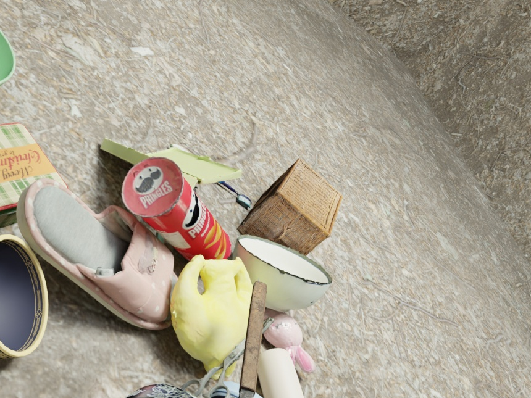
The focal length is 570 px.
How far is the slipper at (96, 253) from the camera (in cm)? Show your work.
Edges: (17, 202), (170, 322)
True size across the line of sight: about 21.9 cm
Apparent size = sqrt((170 - 17)^2 + (322 - 202)^2) = 194 px
Depth = focal length * true size / apparent size = 570 * 21.9 / 194 = 64.3 cm
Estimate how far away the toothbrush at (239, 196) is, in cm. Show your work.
Edges: (173, 144), (251, 208)
True size across the line of sight: about 17.6 cm
Apparent size = sqrt((251 - 173)^2 + (208 - 144)^2) = 101 px
Depth = focal length * true size / apparent size = 570 * 17.6 / 101 = 99.3 cm
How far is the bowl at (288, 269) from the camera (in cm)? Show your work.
Edges: (234, 248), (324, 294)
True size across the line of sight: about 15.1 cm
Apparent size = sqrt((324 - 234)^2 + (294 - 248)^2) = 101 px
Depth = focal length * true size / apparent size = 570 * 15.1 / 101 = 85.2 cm
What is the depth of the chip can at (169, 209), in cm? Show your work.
Edges: (143, 160), (215, 259)
True size across the line of sight: about 15.6 cm
Apparent size = sqrt((215 - 143)^2 + (259 - 160)^2) = 122 px
Depth = focal length * true size / apparent size = 570 * 15.6 / 122 = 72.9 cm
